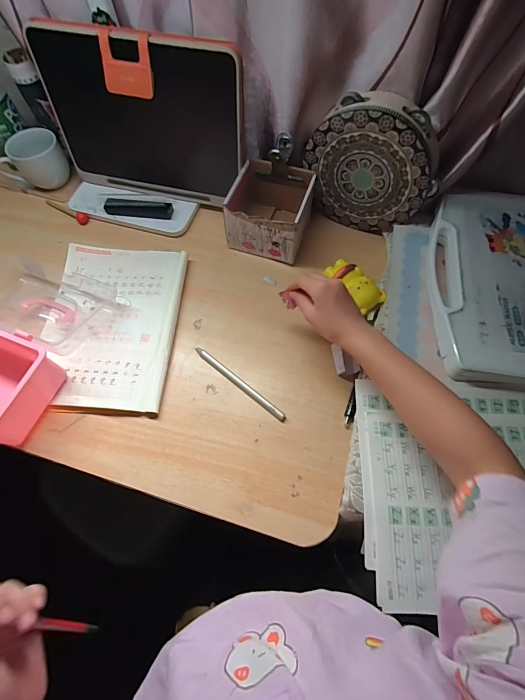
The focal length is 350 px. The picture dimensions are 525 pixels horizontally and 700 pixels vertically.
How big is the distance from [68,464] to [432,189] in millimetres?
594

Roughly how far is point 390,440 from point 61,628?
0.342 m

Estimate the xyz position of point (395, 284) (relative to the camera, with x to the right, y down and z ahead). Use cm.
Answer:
(17.9, -8.9, 46.6)

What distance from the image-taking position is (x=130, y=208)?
574mm

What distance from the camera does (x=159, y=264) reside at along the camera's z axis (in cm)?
51.6

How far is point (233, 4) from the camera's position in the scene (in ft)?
1.264

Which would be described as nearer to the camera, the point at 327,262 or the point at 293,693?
the point at 293,693

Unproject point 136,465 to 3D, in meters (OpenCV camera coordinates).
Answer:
(-0.150, 0.136, 0.411)

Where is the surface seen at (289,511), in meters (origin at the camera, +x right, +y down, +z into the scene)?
(0.031, 0.180, 0.387)

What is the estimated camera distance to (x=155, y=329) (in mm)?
475

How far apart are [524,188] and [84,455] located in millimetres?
687

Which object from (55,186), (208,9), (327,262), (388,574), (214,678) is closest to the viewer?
(214,678)

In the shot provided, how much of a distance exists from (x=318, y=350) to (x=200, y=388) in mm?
164

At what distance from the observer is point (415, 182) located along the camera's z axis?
454 millimetres

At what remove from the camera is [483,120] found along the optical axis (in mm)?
410

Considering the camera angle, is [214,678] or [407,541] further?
[407,541]

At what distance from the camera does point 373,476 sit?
35.7cm

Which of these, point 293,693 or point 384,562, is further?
point 384,562

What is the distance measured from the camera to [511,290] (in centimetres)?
42.2

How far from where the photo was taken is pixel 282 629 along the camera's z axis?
0.270 m

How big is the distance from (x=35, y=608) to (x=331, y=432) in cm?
31.3

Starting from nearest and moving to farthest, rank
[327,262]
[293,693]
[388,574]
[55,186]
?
[293,693], [388,574], [327,262], [55,186]

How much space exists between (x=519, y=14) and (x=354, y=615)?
568 millimetres
